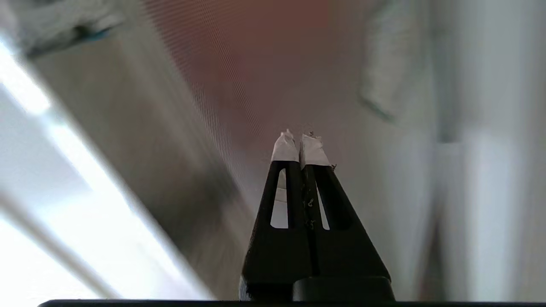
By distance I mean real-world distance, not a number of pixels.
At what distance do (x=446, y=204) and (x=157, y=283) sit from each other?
1075mm

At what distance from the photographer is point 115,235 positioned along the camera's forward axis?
98.2 cm

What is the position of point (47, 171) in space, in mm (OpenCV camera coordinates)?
(-712, 48, 856)

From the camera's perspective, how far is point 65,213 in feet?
3.042

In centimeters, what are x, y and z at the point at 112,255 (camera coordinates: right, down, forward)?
(-60.9, 37.4, 102.8)

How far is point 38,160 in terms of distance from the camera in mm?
838

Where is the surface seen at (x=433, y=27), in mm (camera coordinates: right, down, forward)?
(292, -238, 506)

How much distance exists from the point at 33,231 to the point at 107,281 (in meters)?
0.325

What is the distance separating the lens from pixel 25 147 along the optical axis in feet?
2.682

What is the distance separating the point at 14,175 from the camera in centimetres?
85.6

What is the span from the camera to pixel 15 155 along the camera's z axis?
2.712ft

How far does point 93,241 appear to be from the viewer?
988mm

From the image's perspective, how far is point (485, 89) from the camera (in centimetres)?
50.7

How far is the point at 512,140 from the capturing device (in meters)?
0.489

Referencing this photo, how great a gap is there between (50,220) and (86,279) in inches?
11.99
